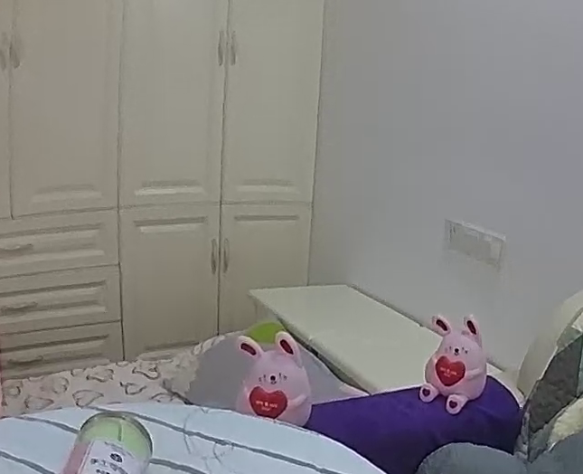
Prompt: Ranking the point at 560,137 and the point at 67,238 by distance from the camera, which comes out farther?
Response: point at 67,238

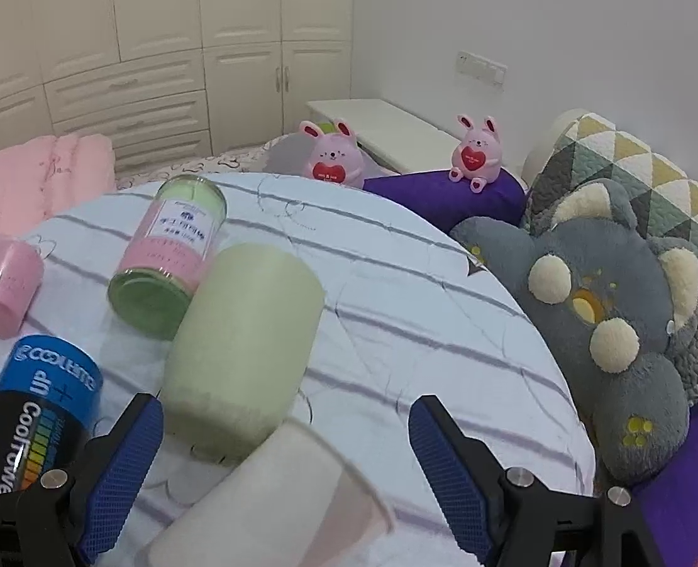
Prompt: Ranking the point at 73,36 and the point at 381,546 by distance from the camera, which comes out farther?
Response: point at 73,36

